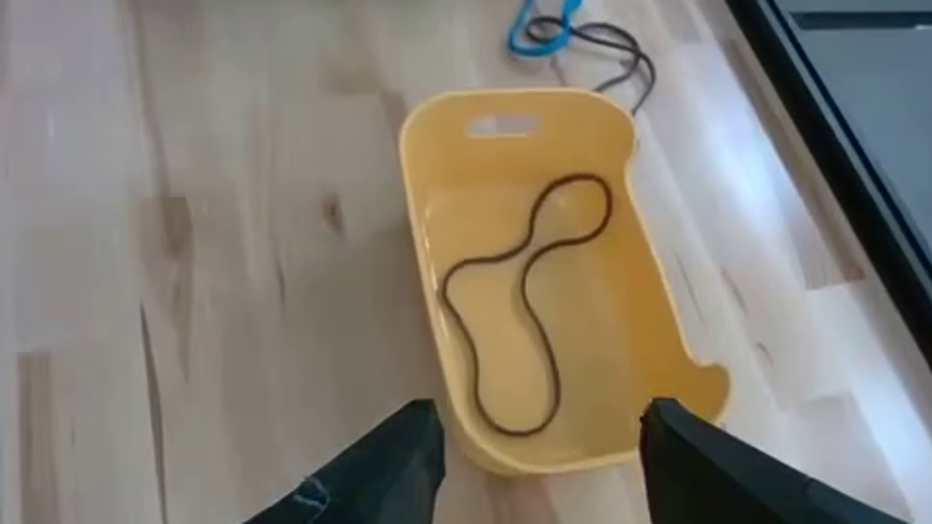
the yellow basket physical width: 3.9 inches
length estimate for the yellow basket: 6.2 inches
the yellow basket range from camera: 10.9 inches
